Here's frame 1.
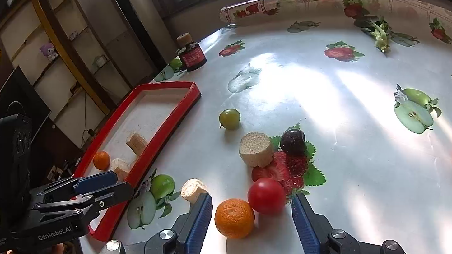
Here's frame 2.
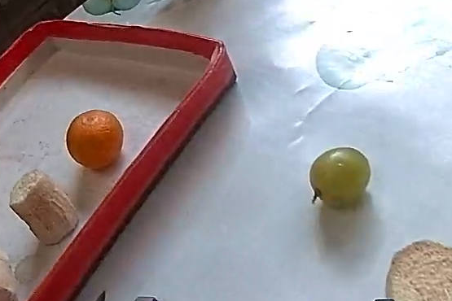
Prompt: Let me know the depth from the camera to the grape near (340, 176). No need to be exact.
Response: 22 cm, roughly.

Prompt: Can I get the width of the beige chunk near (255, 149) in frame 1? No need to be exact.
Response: 3 cm

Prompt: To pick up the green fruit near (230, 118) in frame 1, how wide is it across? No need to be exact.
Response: That'd be about 3 cm.

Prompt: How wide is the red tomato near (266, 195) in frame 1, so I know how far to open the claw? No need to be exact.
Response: Maybe 3 cm.

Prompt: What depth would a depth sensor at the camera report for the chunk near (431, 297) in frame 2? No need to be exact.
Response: I'd estimate 16 cm.

